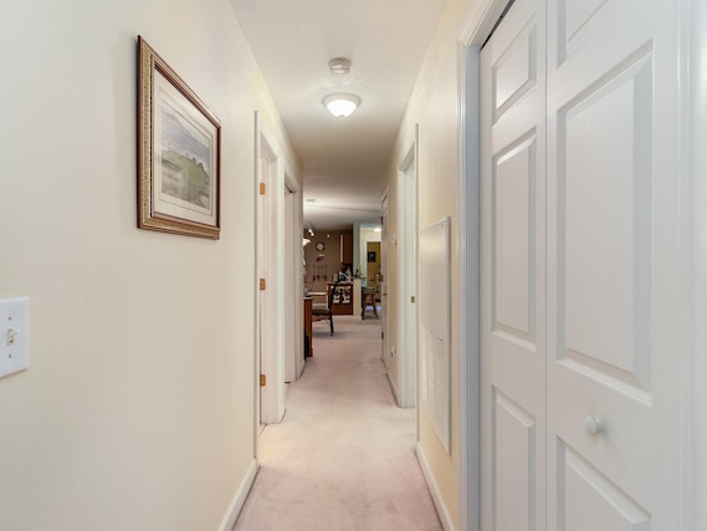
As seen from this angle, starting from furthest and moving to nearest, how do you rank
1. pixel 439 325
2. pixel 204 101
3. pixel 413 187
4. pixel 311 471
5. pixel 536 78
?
1. pixel 413 187
2. pixel 311 471
3. pixel 439 325
4. pixel 204 101
5. pixel 536 78

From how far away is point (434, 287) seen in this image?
2.10m

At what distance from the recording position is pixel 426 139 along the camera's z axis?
2.36 meters

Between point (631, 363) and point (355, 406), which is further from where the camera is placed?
point (355, 406)

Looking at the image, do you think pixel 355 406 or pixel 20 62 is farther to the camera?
pixel 355 406

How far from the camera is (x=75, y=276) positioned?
0.81m

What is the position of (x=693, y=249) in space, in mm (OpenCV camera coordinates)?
(458, -22, 594)

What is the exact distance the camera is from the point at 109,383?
0.94m

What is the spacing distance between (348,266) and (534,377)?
12047mm

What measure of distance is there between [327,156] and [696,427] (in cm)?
417

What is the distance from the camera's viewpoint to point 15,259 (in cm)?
66

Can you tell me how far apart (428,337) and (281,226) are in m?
1.60

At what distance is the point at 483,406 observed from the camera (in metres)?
1.53

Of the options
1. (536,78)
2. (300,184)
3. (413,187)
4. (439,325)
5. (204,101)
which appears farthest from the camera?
(300,184)

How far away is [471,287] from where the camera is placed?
1557 mm

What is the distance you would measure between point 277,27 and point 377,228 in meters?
9.62

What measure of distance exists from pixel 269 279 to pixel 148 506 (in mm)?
2135

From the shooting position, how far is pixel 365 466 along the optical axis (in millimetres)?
2519

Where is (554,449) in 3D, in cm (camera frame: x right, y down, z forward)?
(47, 43, 102)

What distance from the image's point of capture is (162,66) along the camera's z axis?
1.15 m

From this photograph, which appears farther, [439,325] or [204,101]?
[439,325]

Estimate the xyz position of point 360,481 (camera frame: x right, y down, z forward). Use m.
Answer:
(0.04, 1.19, 2.34)

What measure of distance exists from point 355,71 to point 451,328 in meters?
1.64
